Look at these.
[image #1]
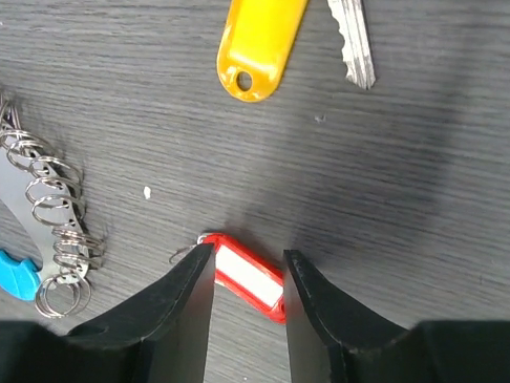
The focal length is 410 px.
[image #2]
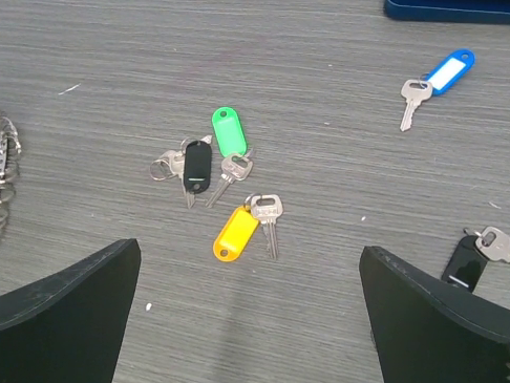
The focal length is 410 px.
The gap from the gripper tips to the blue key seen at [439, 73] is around 0.280 metres.
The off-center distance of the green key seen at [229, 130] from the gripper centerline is 0.019 metres left.
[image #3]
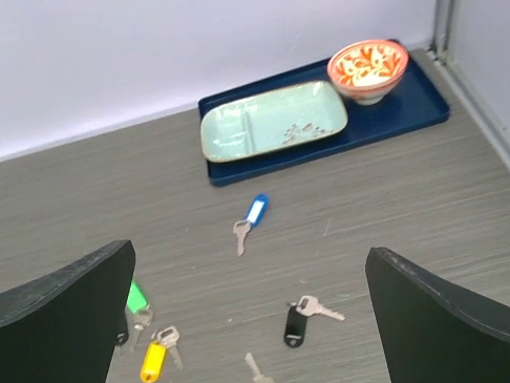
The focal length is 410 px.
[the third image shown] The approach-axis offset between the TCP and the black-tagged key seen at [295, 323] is 0.107 metres.
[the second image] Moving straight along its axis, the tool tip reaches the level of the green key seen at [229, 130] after 0.188 metres.
